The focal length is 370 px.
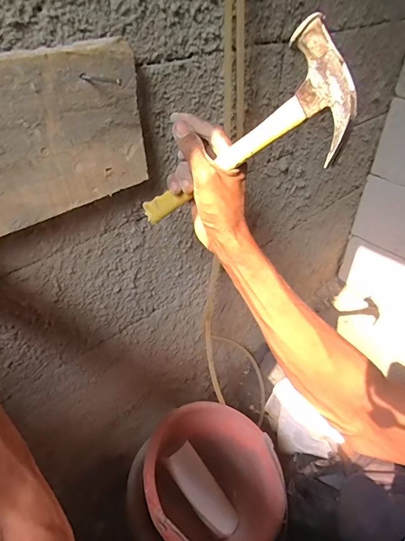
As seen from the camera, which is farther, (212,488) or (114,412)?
(114,412)

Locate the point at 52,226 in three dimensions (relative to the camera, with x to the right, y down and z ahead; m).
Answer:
(-0.185, -0.054, 0.462)

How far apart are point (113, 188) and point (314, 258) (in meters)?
0.765

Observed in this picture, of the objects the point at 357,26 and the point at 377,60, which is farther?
the point at 377,60

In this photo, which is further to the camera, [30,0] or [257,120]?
[257,120]

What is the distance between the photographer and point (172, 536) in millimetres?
538

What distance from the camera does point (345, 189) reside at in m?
1.020

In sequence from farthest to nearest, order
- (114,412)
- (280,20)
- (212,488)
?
(114,412), (212,488), (280,20)

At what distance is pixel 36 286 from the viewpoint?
48.7cm

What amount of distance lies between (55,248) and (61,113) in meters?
0.174

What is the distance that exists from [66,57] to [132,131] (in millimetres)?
108

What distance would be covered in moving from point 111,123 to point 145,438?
27.40 inches

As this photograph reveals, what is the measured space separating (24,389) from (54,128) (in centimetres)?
38.9

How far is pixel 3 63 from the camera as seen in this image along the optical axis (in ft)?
1.063

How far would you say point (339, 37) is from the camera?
0.696 m

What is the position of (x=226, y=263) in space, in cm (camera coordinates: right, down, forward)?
(2.7, -0.8, 41.5)

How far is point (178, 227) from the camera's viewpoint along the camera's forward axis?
0.626 metres

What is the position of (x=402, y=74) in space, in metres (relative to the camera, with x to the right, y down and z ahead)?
(0.475, -0.463, 0.888)

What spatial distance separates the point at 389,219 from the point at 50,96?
989 millimetres

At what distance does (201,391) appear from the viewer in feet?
3.133

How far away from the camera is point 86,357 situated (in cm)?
62.5

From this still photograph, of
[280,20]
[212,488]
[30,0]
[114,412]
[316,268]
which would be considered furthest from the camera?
[316,268]

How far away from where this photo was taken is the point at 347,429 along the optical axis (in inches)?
15.61
